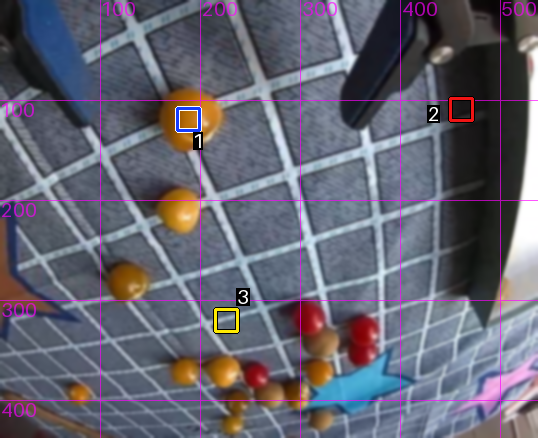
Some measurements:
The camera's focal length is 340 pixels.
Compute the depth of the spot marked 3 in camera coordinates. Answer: 215 mm
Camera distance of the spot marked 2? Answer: 148 mm
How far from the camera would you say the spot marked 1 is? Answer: 119 mm
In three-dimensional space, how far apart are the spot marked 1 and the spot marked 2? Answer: 133 mm
